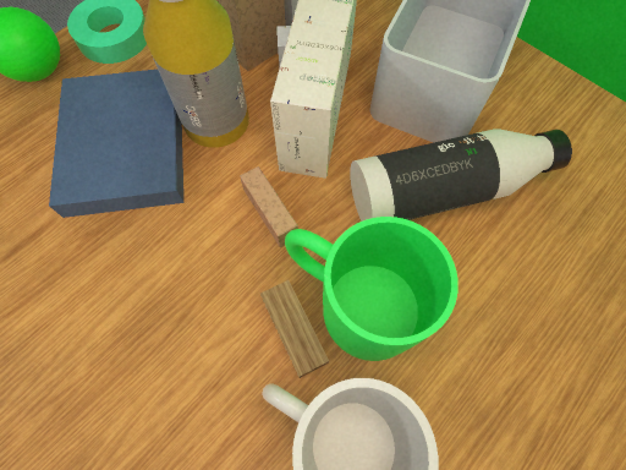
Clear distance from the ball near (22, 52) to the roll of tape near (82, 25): 0.012 m
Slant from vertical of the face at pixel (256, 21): 0°
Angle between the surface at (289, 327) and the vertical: 90°
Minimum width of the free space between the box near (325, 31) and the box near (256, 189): 0.016 m
